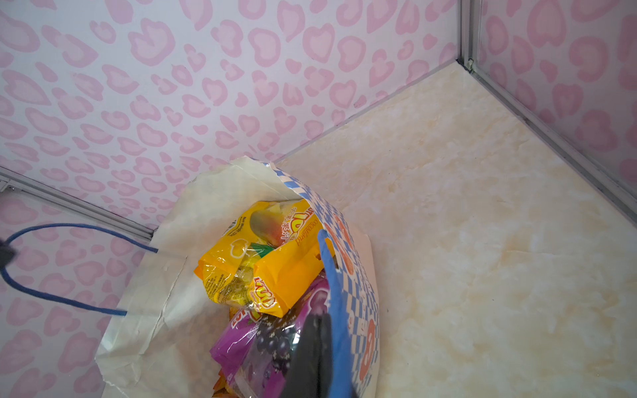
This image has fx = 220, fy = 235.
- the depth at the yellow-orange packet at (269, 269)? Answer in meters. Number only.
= 0.215
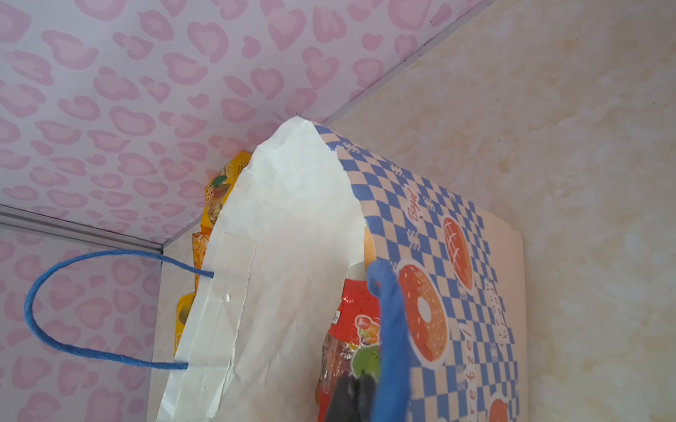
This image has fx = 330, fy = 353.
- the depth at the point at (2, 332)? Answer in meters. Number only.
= 0.702
